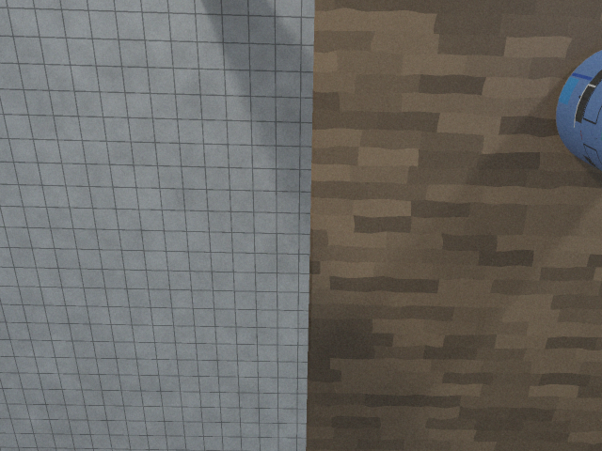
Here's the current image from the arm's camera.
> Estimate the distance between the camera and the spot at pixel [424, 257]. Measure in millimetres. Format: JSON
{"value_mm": 323}
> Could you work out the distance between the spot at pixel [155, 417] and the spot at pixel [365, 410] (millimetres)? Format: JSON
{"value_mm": 1095}
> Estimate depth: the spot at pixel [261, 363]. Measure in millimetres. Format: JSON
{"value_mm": 1247}
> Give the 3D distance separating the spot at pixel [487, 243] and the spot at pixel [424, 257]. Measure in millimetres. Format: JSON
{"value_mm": 40}
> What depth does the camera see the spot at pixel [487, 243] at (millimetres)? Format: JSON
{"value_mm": 317}
